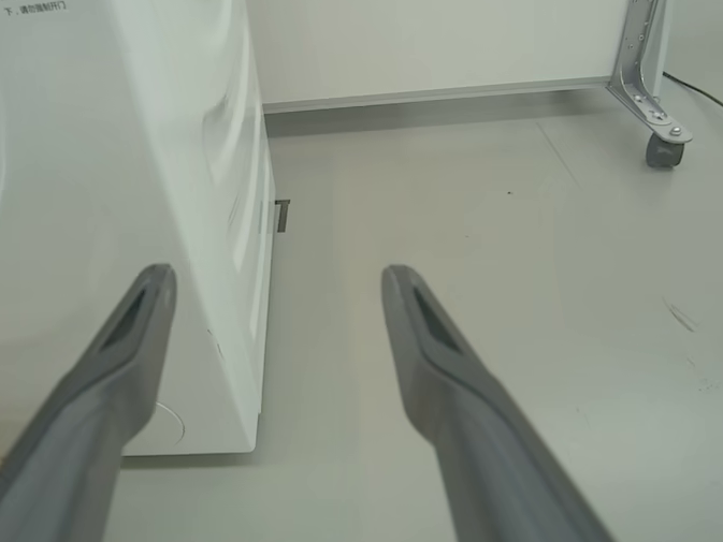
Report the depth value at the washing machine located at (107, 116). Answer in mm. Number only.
225

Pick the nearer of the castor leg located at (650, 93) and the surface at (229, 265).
surface at (229, 265)

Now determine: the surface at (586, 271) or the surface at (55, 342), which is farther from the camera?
surface at (586, 271)

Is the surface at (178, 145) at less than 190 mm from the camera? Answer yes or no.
no

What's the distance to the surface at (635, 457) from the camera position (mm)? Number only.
507

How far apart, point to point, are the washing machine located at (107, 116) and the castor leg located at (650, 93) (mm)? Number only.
862

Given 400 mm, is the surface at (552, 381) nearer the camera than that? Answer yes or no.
no

